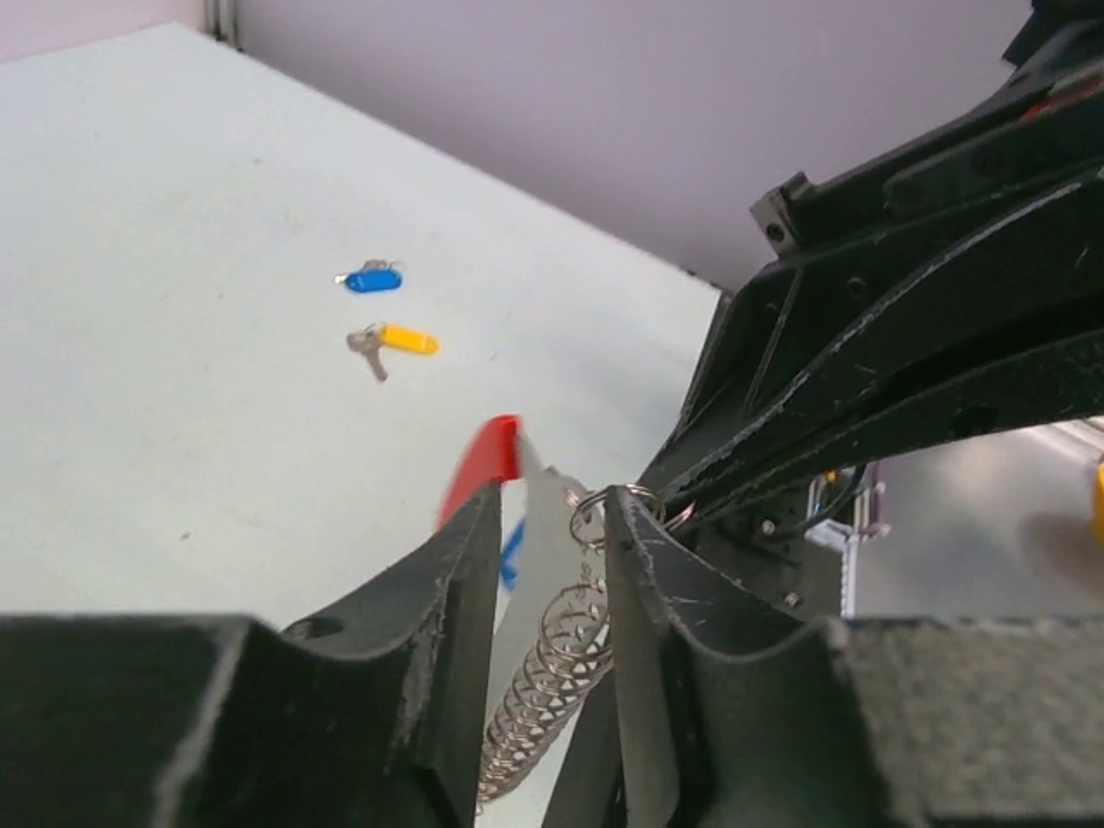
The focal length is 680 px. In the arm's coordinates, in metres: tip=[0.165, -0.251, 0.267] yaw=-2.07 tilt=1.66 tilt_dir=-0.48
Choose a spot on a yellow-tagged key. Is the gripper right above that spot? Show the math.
Yellow-tagged key: pixel (407, 340)
Spot straight below the gripper: (396, 814)
Offset right in the image ≈ -0.046 m
Offset up in the image ≈ 0.334 m
Image right, in the arm's axes = (cos(yaw), sin(yaw)) = (cos(-2.07), sin(-2.07)) = (-0.479, -0.878)
Image up, in the arm's axes = (-sin(yaw), cos(yaw)) = (0.878, -0.479)
Move = offset right * image right + offset up * image up = -0.046 * (-0.479, -0.878) + 0.334 * (0.878, -0.479) = (0.315, -0.120) m
Goal = tip + move = (0.165, -0.251) + (0.315, -0.120) = (0.480, -0.371) m
Distance to move = sqrt(0.315^2 + (-0.120)^2) = 0.337 m
Lined up (within 0.02 m)? 0.337 >= 0.02, so no
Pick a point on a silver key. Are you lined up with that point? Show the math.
Silver key: pixel (366, 344)
Spot straight below the gripper: (396, 814)
Offset right in the image ≈ -0.076 m
Offset up in the image ≈ 0.322 m
Image right, in the arm's axes = (cos(yaw), sin(yaw)) = (cos(-2.07), sin(-2.07)) = (-0.479, -0.878)
Image up, in the arm's axes = (-sin(yaw), cos(yaw)) = (0.878, -0.479)
Move = offset right * image right + offset up * image up = -0.076 * (-0.479, -0.878) + 0.322 * (0.878, -0.479) = (0.319, -0.088) m
Goal = tip + move = (0.165, -0.251) + (0.319, -0.088) = (0.484, -0.339) m
Distance to move = sqrt(0.319^2 + (-0.088)^2) = 0.331 m
Lined up (within 0.02 m)? 0.331 >= 0.02, so no
